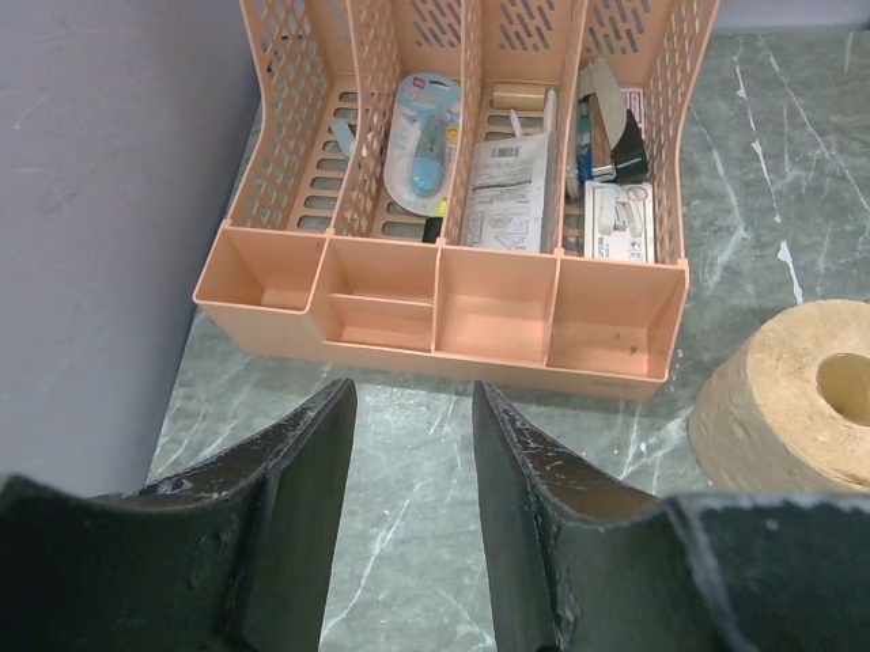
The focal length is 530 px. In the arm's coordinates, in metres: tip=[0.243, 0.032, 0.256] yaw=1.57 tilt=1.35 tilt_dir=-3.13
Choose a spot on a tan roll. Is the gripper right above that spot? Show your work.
Tan roll: at (780, 414)
Where the gripper would land: (458, 521)
Error right in the image ≈ 0.173 m
Error up in the image ≈ 0.039 m
Image right, in the arm's axes = (cos(yaw), sin(yaw)) = (cos(1.57), sin(1.57)) = (0.001, 1.000)
Image up, in the arm's axes = (-sin(yaw), cos(yaw)) = (-1.000, 0.001)
Move = error right × image right + error up × image up = 0.173 × (0.001, 1.000) + 0.039 × (-1.000, 0.001) = (-0.039, 0.173) m
Goal = tip + move = (0.243, 0.032) + (-0.039, 0.173) = (0.204, 0.205) m
Distance to move = √((-0.039)² + 0.173²) = 0.177 m
Lined up (within 0.02 m)? 0.177 ≥ 0.02, so no
